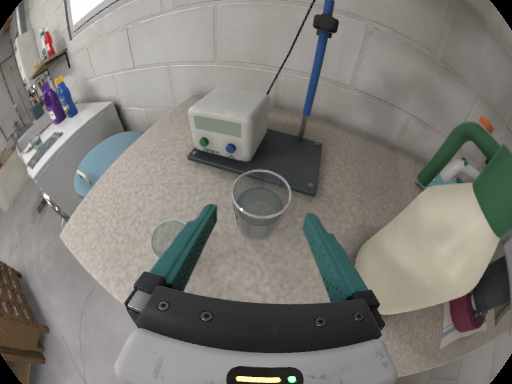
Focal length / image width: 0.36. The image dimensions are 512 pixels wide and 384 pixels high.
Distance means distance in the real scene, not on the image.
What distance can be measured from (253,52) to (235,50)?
0.05 metres

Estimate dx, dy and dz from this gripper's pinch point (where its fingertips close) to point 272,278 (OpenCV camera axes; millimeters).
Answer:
(18, 94, 61)

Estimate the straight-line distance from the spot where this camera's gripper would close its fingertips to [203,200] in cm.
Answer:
16.1

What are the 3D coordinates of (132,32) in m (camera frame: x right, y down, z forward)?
(-0.464, -0.600, 0.381)

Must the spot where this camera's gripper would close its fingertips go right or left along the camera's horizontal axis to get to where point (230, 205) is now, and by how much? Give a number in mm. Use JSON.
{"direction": "left", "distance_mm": 46}

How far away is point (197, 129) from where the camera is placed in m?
0.31

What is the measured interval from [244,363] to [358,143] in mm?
527

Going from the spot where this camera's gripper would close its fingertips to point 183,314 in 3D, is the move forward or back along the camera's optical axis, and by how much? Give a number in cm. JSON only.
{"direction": "back", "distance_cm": 12.1}

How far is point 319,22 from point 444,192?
0.21 metres

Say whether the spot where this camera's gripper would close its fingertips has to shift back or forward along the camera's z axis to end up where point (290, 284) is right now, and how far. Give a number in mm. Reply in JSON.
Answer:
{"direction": "forward", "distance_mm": 56}

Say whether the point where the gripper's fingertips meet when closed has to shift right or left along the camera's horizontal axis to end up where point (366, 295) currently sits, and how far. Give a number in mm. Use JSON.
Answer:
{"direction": "right", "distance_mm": 48}

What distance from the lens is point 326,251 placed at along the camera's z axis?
105mm

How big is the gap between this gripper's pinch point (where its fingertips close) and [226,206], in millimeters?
137

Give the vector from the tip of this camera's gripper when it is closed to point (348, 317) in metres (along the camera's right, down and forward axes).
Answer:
(0.028, 0.020, -0.119)

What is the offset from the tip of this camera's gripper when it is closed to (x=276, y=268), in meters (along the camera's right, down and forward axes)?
(0.024, 0.082, 0.070)

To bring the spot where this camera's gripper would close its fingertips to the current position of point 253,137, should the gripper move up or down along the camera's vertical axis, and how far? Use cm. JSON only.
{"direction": "up", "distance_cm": 11.5}

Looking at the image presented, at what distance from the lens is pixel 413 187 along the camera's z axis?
35.4 cm

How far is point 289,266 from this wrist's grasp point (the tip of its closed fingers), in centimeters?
11.7

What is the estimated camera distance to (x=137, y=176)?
321mm

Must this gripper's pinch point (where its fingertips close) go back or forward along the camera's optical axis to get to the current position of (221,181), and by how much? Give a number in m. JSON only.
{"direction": "forward", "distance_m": 0.158}
